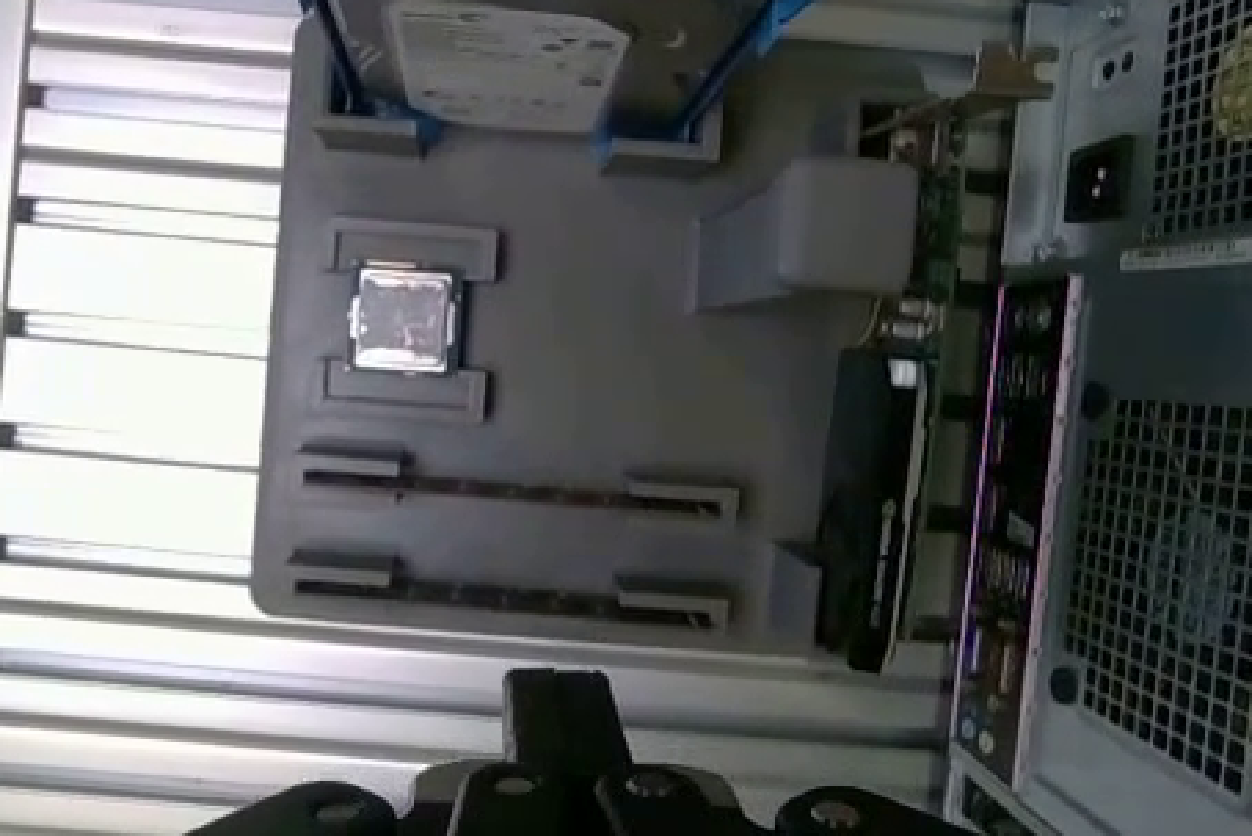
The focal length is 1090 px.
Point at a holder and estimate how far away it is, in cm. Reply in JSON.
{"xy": [467, 252], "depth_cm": 36.1}
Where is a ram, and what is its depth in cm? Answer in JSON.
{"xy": [514, 489], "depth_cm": 36.8}
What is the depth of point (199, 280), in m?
0.376
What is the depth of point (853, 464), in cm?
32.1
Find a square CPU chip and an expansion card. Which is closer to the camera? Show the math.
Square CPU chip: at (404, 318), depth ≈ 35.8 cm
Expansion card: at (905, 442), depth ≈ 29.9 cm
Comparison: 29.9 < 35.8
Closer to the camera: expansion card
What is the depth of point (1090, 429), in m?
0.309
